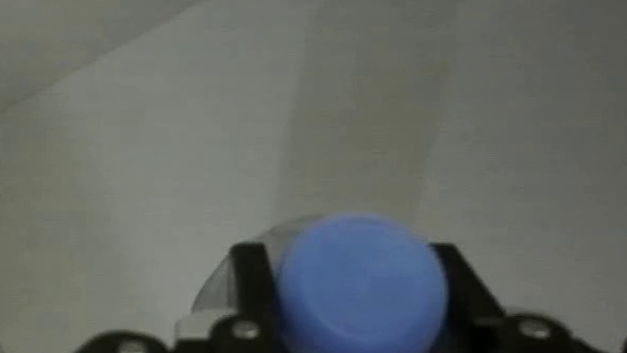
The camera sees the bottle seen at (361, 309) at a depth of 15 cm.
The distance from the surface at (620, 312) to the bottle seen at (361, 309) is 39 cm.
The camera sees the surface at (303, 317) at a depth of 15 cm.
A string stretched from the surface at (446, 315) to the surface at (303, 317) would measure 3 cm.
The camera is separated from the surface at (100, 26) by 38 cm.
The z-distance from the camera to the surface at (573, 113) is 48 cm.
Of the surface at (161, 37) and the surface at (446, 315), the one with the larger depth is the surface at (161, 37).
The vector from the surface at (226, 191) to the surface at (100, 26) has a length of 14 cm.
